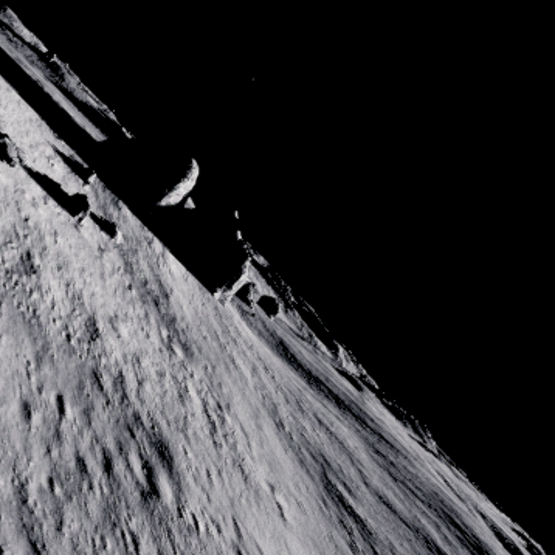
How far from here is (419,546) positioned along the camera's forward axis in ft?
142

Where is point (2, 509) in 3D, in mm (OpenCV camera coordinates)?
(-5302, 4340, 9970)

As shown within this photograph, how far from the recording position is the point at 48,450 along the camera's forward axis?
40.7ft

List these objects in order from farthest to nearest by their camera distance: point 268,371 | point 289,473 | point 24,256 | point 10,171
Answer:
point 268,371, point 289,473, point 10,171, point 24,256

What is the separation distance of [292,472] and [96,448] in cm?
1908

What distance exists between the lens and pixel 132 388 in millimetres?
19622

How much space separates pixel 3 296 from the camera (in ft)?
48.6

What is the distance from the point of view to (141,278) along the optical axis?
3181 cm

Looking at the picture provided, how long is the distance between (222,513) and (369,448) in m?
51.7

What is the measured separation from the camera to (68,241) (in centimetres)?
2329

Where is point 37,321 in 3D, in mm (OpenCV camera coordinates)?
(-7761, 1354, 15898)

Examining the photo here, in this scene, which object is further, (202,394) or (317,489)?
(317,489)

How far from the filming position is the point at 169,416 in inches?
833

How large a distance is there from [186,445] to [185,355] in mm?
9273

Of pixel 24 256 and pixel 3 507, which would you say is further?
pixel 24 256

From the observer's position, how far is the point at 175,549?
48.5 ft

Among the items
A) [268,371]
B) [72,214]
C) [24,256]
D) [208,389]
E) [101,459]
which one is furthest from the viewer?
[268,371]

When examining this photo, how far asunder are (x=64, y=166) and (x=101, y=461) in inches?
847

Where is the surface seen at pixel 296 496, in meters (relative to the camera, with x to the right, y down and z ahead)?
(0.86, 11.33, 28.80)

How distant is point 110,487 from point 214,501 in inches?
254

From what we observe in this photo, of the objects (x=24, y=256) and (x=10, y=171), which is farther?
(x=10, y=171)

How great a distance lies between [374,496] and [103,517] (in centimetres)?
3629

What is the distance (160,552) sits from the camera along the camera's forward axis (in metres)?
14.0
